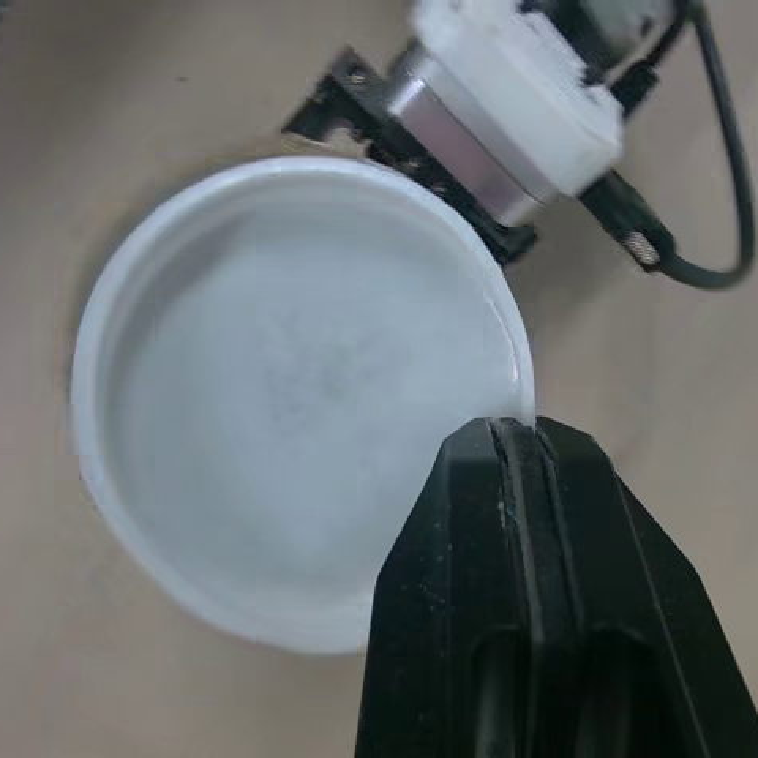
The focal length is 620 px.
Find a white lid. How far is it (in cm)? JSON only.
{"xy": [291, 332], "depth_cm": 10.0}
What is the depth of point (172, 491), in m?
0.09
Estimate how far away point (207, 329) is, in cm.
9.5
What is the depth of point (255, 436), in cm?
10.1
